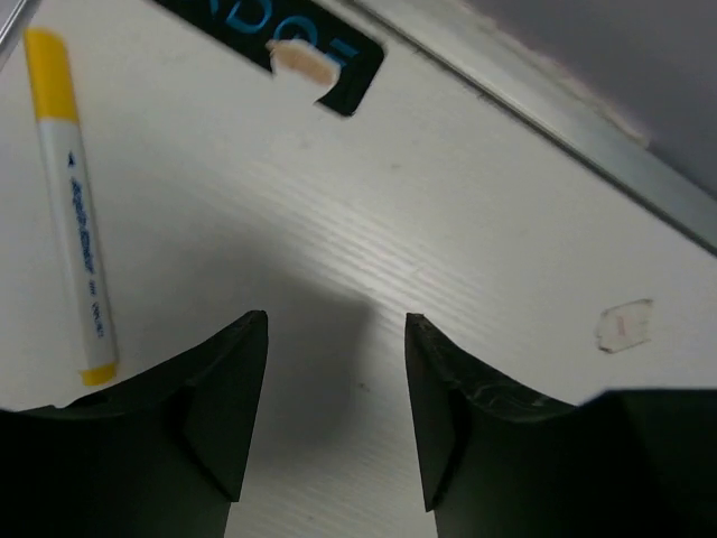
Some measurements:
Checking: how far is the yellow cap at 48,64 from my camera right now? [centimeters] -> Looks like 15.0 centimeters.
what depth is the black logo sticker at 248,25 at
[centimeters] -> It's roughly 16.7 centimeters from the lens.
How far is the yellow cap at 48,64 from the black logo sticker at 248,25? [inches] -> About 2.8 inches.
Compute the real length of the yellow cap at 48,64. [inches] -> That's around 1.2 inches.
